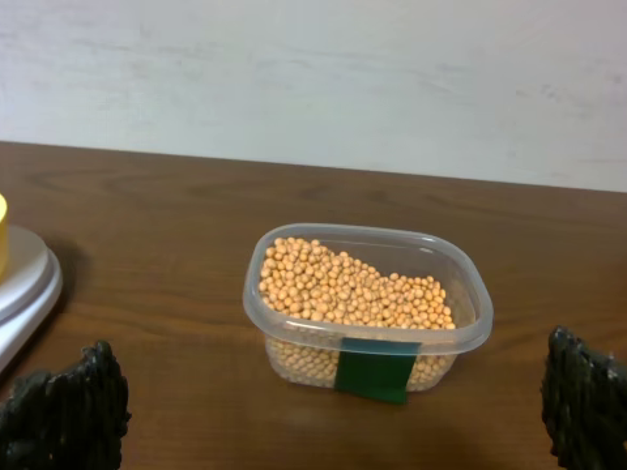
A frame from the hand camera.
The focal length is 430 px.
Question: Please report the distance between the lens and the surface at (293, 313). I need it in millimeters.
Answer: 258 mm.

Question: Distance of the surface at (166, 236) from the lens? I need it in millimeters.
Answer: Roughly 435 mm from the viewpoint.

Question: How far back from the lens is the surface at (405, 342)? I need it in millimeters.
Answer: Roughly 240 mm from the viewpoint.

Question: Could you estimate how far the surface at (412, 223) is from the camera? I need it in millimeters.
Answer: It's about 493 mm away.

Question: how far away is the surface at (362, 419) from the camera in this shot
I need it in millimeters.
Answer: About 274 mm.

